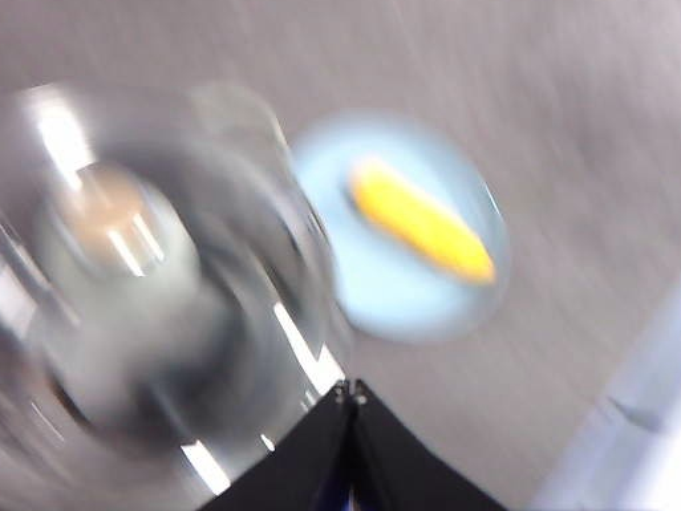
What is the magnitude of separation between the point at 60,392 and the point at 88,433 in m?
0.030

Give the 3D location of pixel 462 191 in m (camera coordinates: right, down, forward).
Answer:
(0.119, -0.062, 0.586)

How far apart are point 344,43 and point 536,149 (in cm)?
24.1

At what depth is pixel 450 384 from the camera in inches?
19.39

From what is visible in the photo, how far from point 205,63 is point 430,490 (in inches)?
24.51

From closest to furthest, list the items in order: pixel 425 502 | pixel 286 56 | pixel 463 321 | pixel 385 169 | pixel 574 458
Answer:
pixel 425 502 < pixel 574 458 < pixel 463 321 < pixel 385 169 < pixel 286 56

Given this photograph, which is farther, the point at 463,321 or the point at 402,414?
the point at 463,321

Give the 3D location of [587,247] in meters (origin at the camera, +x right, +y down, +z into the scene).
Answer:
(0.237, -0.008, 0.577)

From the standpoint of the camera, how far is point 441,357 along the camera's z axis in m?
0.503

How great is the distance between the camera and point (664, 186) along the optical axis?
24.80 inches

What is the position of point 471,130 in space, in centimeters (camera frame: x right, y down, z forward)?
(13.8, -13.1, 63.9)

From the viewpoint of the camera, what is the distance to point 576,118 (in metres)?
0.664

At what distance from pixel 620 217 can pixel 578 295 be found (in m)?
0.111

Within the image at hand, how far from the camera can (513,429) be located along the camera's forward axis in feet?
1.571

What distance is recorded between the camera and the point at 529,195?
1.975 feet

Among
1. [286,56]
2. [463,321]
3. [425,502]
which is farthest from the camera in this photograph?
[286,56]

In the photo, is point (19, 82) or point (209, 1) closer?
point (19, 82)

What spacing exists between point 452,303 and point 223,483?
0.257 metres

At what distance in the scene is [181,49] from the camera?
64.4cm

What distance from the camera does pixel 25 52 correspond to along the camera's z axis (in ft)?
2.013

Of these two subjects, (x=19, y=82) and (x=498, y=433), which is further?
(x=19, y=82)

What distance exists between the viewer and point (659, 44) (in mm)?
745

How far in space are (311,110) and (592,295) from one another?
33.0 centimetres
